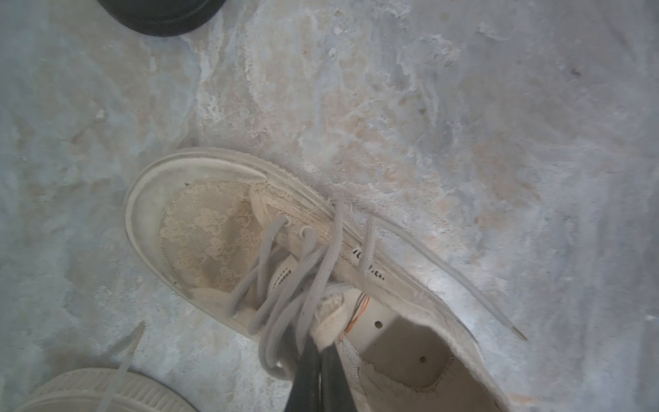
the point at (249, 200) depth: 16.0 cm.
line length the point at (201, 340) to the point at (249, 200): 11.0 cm.
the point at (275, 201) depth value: 14.9 cm.
